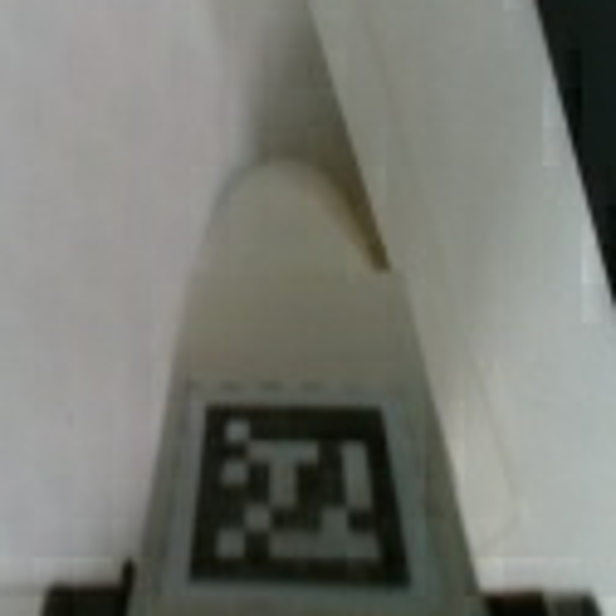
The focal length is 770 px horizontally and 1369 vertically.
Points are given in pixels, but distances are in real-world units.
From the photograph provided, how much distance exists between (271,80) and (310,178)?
0.012 meters

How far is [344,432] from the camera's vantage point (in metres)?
0.078

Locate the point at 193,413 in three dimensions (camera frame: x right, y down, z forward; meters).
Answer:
(-0.012, 0.006, 0.079)

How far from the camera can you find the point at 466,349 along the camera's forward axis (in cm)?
11.9

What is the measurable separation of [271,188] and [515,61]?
0.041 meters

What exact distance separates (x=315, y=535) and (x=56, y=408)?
0.287 feet

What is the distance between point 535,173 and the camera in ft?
0.377

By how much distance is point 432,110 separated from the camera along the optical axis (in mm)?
111

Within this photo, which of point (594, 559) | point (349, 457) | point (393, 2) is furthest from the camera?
point (594, 559)

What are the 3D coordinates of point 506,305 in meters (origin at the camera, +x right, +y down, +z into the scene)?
(0.029, 0.000, 0.118)

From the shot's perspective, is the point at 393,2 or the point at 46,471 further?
the point at 46,471

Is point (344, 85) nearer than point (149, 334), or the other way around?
point (344, 85)

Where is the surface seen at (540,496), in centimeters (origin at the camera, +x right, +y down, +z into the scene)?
(3.6, 1.6, 12.5)

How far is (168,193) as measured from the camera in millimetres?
136

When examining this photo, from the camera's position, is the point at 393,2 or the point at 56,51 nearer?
the point at 393,2

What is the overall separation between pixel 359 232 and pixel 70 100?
5.2 cm

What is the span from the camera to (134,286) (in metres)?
0.139

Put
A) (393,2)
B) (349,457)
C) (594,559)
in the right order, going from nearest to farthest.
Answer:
(349,457), (393,2), (594,559)

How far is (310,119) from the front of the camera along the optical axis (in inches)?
5.34

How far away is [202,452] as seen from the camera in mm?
75

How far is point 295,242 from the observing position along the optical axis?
0.399ft

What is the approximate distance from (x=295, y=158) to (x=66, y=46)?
4.2cm
